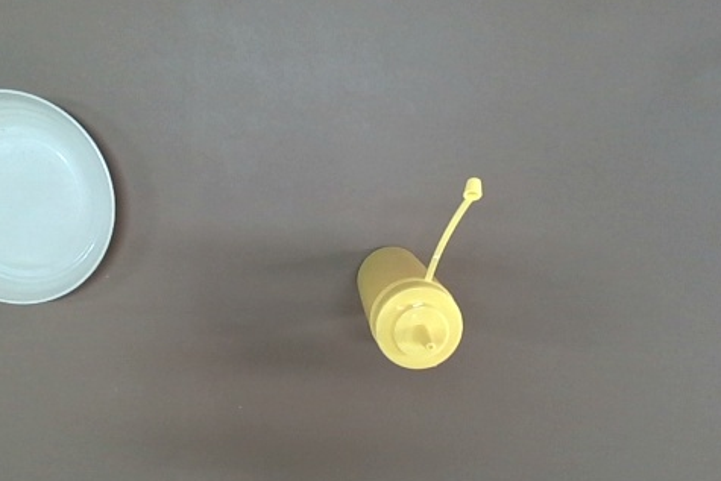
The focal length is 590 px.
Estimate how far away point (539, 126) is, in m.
0.529
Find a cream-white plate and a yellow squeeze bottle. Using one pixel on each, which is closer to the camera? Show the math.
Cream-white plate: at (11, 191), depth ≈ 55.9 cm
Yellow squeeze bottle: at (412, 313), depth ≈ 40.3 cm
Depths: 40.3 < 55.9
Closer to the camera: yellow squeeze bottle
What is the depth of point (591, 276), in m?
0.561
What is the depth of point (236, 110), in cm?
53.8
